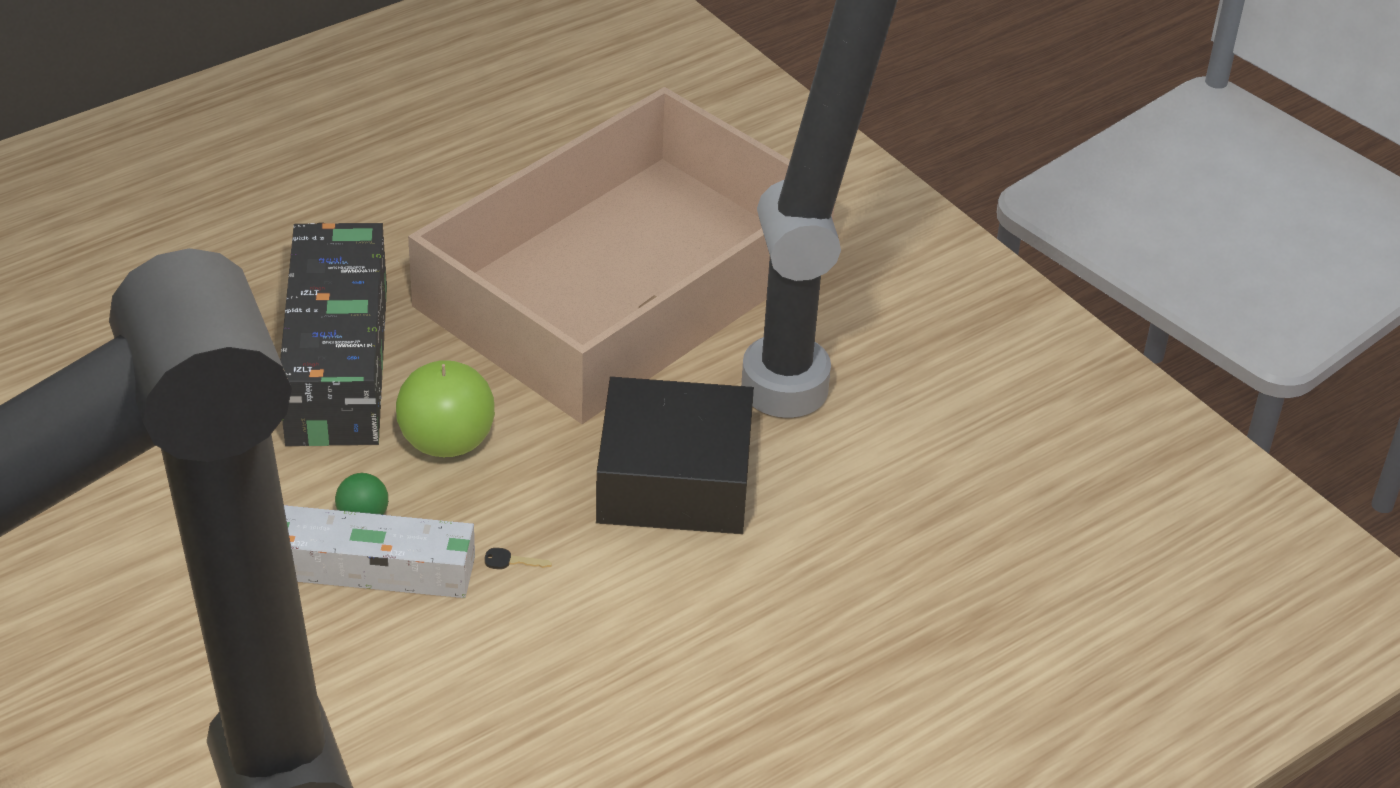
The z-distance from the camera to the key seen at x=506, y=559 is 1.73 meters.
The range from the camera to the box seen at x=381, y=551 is 1.68 meters.
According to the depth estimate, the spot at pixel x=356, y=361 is 1.78 meters from the camera.
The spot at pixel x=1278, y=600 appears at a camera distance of 1.73 meters.
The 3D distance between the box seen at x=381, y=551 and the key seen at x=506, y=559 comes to 0.10 meters.
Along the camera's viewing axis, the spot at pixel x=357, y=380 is 1.77 meters out.
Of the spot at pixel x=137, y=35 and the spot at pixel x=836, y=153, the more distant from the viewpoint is the spot at pixel x=137, y=35.
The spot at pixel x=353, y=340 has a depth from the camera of 1.80 meters.
